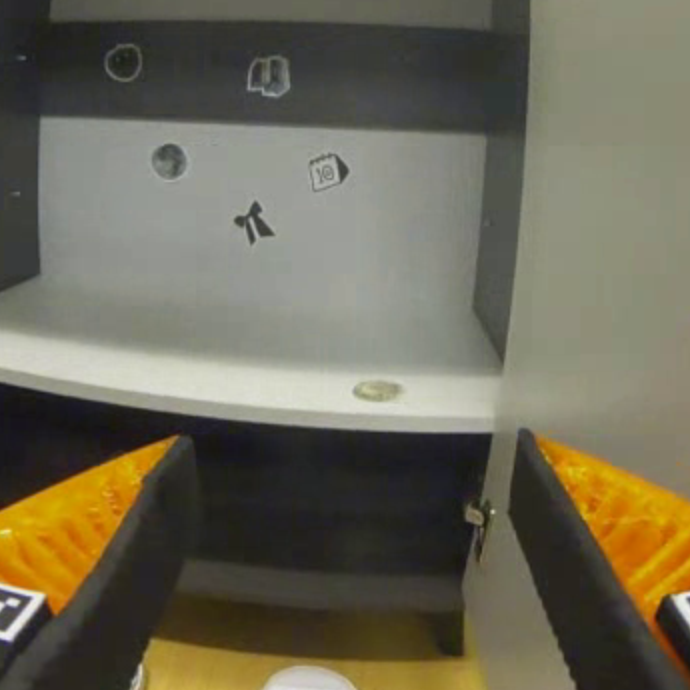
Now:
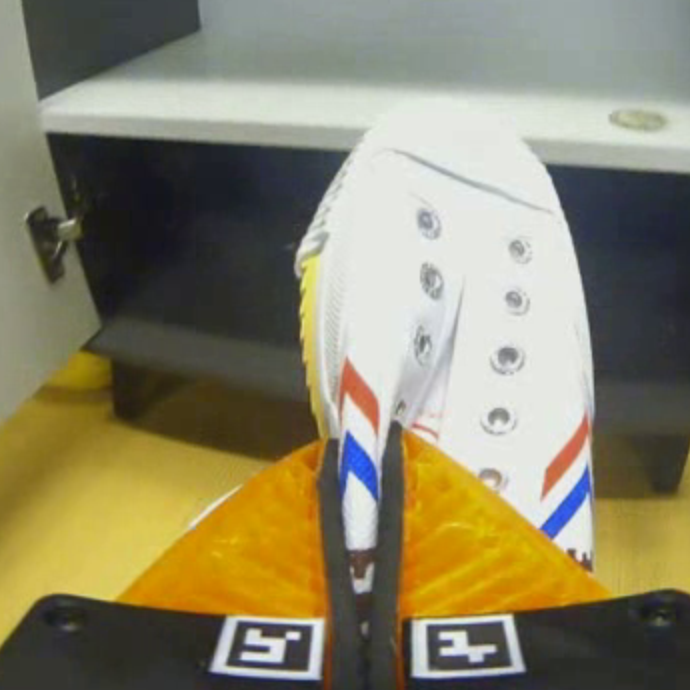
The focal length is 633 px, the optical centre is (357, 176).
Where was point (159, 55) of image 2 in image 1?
[4, 299]
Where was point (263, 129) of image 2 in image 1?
[79, 382]
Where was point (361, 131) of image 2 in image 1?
[156, 390]
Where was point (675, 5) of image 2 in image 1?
[446, 267]
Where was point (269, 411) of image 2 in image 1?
hidden
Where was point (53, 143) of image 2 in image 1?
out of view
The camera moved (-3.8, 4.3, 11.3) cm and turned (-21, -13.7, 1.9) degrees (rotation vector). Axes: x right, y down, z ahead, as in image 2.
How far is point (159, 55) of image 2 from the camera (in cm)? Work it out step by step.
Match in image 1: (4, 299)
Lens distortion: too large to triangulate
Estimated depth ≈ 53.0 cm
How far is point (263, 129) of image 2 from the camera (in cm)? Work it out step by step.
Match in image 1: (79, 382)
Lens distortion: too large to triangulate
Estimated depth ≈ 34.9 cm
